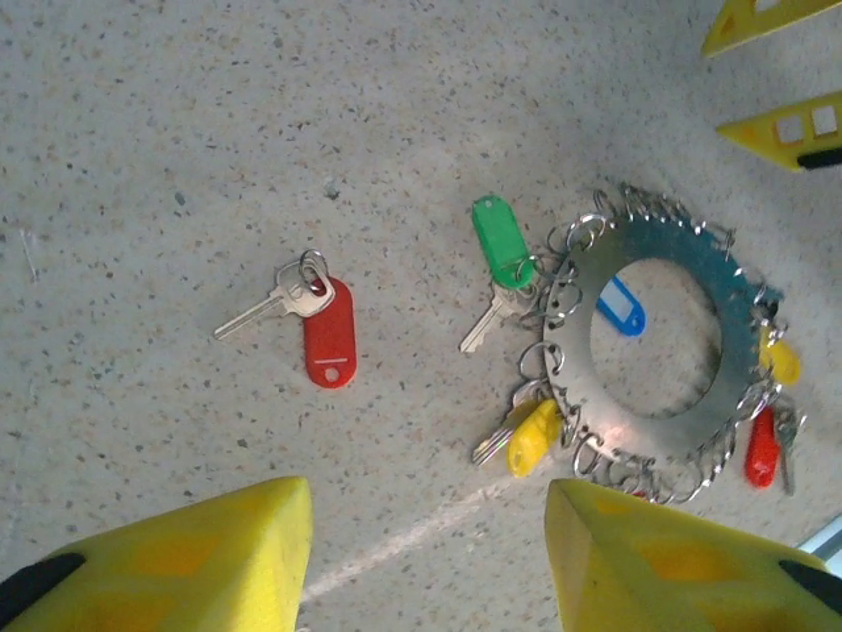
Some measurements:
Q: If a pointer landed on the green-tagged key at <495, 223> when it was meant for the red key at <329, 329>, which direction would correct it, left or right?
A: Left.
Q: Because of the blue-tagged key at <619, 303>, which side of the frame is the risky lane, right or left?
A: Right.
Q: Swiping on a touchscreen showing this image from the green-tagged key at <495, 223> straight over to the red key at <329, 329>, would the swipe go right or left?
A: Left.
